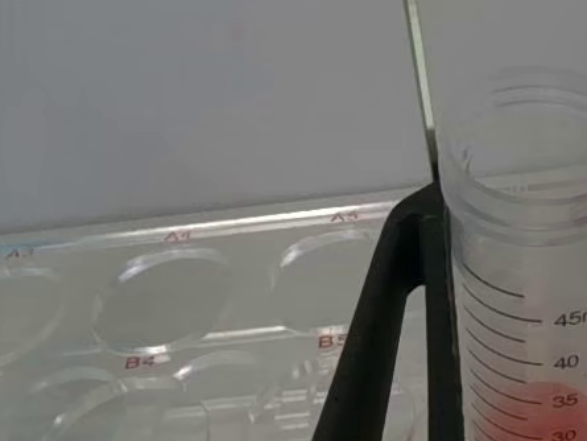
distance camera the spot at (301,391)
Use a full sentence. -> The picture puts the spot at (301,391) at a depth of 24.5 cm.
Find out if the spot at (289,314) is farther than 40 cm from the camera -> no
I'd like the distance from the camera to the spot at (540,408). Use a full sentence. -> From the lens, the spot at (540,408) is about 12.8 cm away.
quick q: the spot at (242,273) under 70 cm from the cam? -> yes
